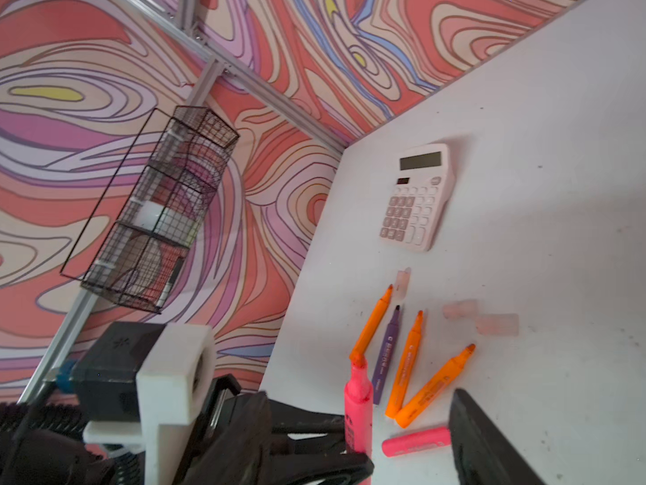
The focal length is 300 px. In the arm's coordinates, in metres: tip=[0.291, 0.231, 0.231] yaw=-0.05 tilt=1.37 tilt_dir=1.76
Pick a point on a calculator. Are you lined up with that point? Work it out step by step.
Calculator: at (420, 195)
Spot straight below the gripper: (610, 480)
Error right in the image ~ -0.063 m
Error up in the image ~ 0.319 m
Image right, in the arm's axes = (cos(yaw), sin(yaw)) = (cos(-0.05), sin(-0.05)) = (0.999, -0.050)
Image up, in the arm's axes = (-sin(yaw), cos(yaw)) = (0.050, 0.999)
Move = error right * image right + error up * image up = -0.063 * (0.999, -0.050) + 0.319 * (0.050, 0.999) = (-0.047, 0.322) m
New position = tip + move = (0.291, 0.231) + (-0.047, 0.322) = (0.244, 0.553) m
Distance to move = sqrt((-0.047)**2 + 0.322**2) = 0.325 m
Lined up (within 0.02 m)? 0.325 >= 0.02, so no
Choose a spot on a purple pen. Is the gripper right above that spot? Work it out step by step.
Purple pen: at (387, 341)
Spot straight below the gripper: (610, 480)
Error right in the image ~ -0.174 m
Error up in the image ~ 0.154 m
Image right, in the arm's axes = (cos(yaw), sin(yaw)) = (cos(-0.05), sin(-0.05)) = (0.999, -0.050)
Image up, in the arm's axes = (-sin(yaw), cos(yaw)) = (0.050, 0.999)
Move = error right * image right + error up * image up = -0.174 * (0.999, -0.050) + 0.154 * (0.050, 0.999) = (-0.166, 0.163) m
New position = tip + move = (0.291, 0.231) + (-0.166, 0.163) = (0.125, 0.394) m
Distance to move = sqrt((-0.166)**2 + 0.163**2) = 0.233 m
Lined up (within 0.02 m)? 0.233 >= 0.02, so no
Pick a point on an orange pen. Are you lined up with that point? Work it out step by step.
Orange pen: at (453, 367)
Spot straight below the gripper: (610, 480)
Error right in the image ~ -0.087 m
Error up in the image ~ 0.094 m
Image right, in the arm's axes = (cos(yaw), sin(yaw)) = (cos(-0.05), sin(-0.05)) = (0.999, -0.050)
Image up, in the arm's axes = (-sin(yaw), cos(yaw)) = (0.050, 0.999)
Move = error right * image right + error up * image up = -0.087 * (0.999, -0.050) + 0.094 * (0.050, 0.999) = (-0.082, 0.098) m
New position = tip + move = (0.291, 0.231) + (-0.082, 0.098) = (0.209, 0.329) m
Distance to move = sqrt((-0.082)**2 + 0.098**2) = 0.128 m
Lined up (within 0.02 m)? 0.128 >= 0.02, so no
